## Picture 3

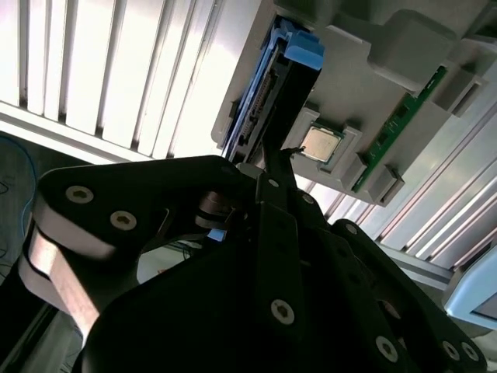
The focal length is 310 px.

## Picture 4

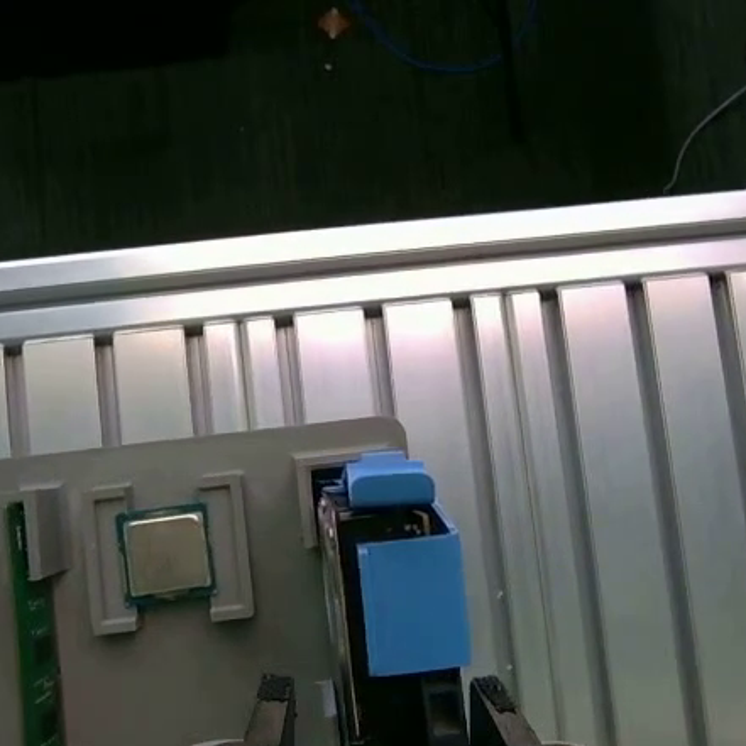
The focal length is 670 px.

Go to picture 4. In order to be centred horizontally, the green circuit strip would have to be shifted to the right.
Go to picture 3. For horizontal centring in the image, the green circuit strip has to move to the left.
